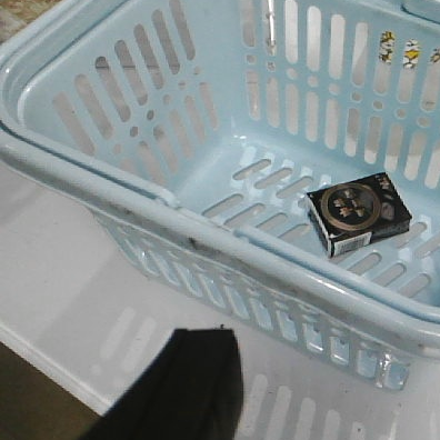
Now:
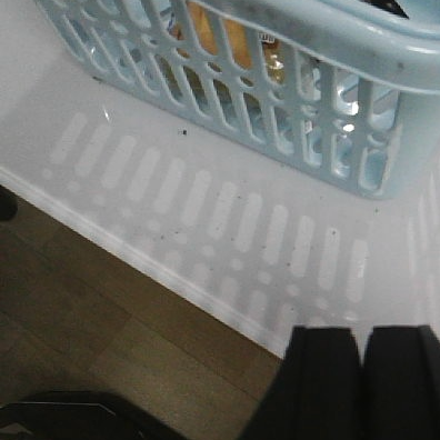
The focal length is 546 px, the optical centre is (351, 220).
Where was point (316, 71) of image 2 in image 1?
hidden
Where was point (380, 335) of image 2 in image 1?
on the gripper
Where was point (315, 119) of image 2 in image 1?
[343, 338]
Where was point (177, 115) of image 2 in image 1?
[215, 308]
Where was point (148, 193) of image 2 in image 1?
hidden
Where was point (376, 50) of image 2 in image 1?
[399, 333]
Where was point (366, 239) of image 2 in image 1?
[390, 435]
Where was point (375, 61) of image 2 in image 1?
[398, 339]
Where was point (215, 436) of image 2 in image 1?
out of view
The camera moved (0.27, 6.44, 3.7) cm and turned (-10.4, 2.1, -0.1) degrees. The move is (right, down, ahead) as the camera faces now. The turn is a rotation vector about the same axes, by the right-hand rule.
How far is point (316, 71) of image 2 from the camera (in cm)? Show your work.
In image 1: hidden, so can't triangulate
Estimated depth: about 26.5 cm
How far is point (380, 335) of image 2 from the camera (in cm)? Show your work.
In image 1: it moves with the camera, so can't triangulate
Estimated depth: about 11.2 cm
